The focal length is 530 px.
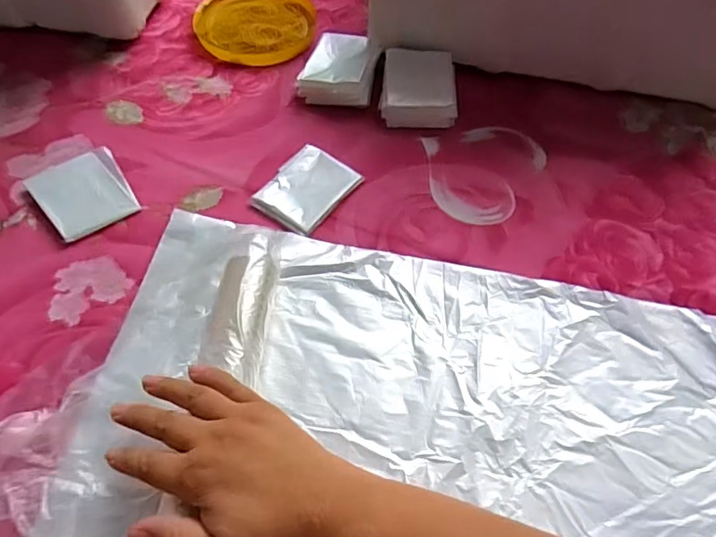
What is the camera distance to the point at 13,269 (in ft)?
1.384

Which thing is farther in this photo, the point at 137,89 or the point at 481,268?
the point at 137,89

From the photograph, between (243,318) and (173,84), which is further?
(173,84)

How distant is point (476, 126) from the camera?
0.519 meters

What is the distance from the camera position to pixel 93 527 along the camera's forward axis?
31.4 centimetres

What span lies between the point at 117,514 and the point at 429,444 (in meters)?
0.200

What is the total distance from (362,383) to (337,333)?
44 mm

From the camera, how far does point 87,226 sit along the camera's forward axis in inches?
17.31

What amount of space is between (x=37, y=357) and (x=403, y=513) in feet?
0.942

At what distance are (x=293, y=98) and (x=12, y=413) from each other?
365 mm

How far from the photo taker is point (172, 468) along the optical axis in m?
0.292

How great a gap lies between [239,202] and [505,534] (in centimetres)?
33.3

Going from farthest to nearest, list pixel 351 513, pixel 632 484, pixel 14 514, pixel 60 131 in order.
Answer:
pixel 60 131, pixel 632 484, pixel 14 514, pixel 351 513

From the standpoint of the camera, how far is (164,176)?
47.9cm

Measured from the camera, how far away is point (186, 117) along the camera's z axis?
1.703ft

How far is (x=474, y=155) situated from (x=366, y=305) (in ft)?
0.638

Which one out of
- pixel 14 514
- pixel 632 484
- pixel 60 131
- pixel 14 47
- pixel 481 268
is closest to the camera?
pixel 14 514

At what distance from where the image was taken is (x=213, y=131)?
1.683 ft

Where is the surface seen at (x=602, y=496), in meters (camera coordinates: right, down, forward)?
(0.159, 0.148, 0.343)

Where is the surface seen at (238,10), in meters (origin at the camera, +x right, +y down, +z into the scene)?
(-0.134, -0.289, 0.588)

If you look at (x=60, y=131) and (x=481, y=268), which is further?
(x=60, y=131)

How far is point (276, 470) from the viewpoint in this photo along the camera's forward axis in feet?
0.942

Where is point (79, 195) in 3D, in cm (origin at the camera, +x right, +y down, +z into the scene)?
(-24.0, -6.3, 45.2)
